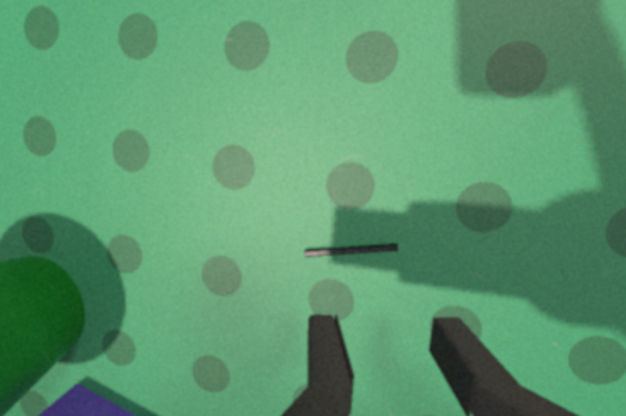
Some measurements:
lateral and vertical gripper move to the spot at column 248, row 127: left 3.9 cm, up 4.6 cm
distance from camera to the driver bit: 16.7 cm
distance from fingertips to the spot at column 625, row 16: 12.7 cm
remaining end effector advance to the spot at column 248, row 127: 7.4 cm
